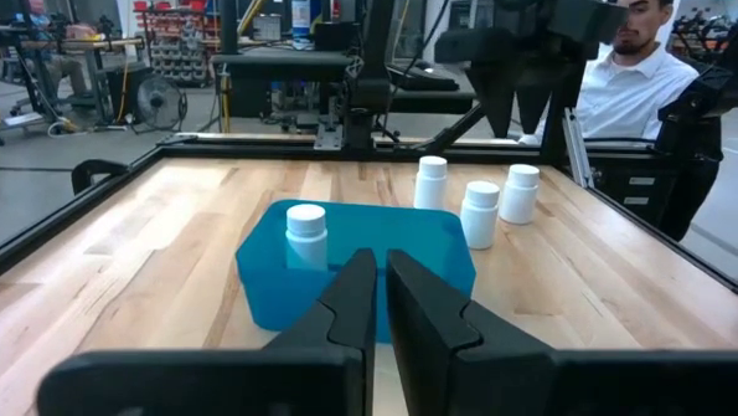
what's the side-to-side gap from the fingers to the teal-blue basket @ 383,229
No need to be exact.
For the teal-blue basket: 30 mm to the right.
In the direction the gripper is pointing, how far off is the bottle @ 306,230? No need to be exact.
Around 243 mm to go.
In the approach direction, what's the distance between the fingertips and the teal-blue basket? No need to be exact.
That'd be 288 mm.
Which direction and how far sideways to align the fingertips with the bottle @ 306,230? No need to be exact.
From here, 46 mm to the left.
